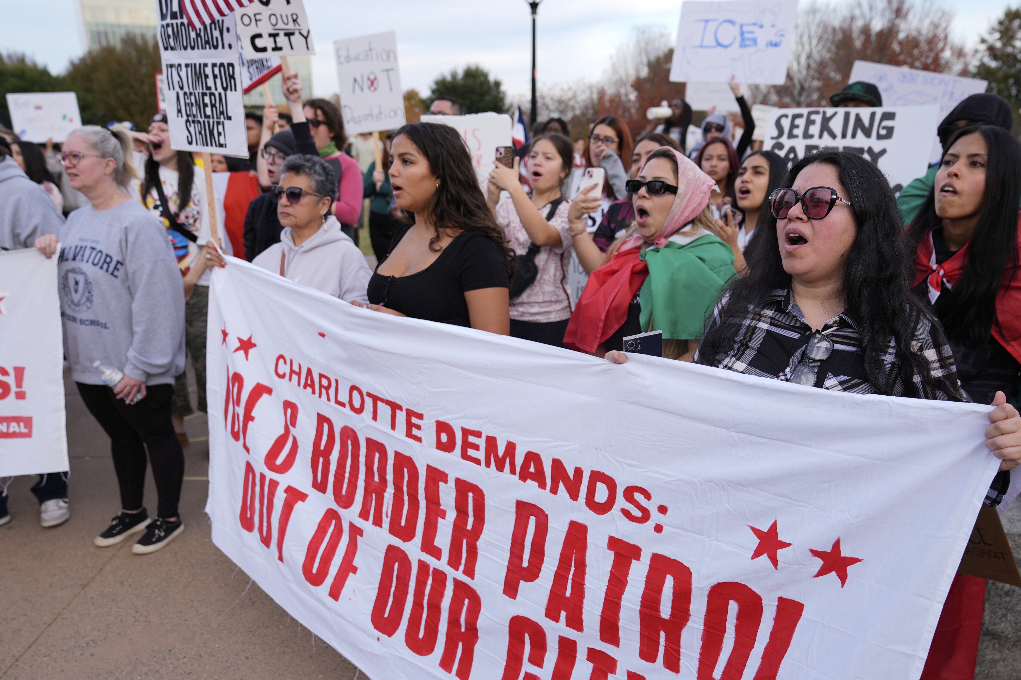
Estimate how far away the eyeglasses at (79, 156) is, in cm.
299.4
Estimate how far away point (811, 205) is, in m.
1.459
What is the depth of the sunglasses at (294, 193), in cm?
249.2
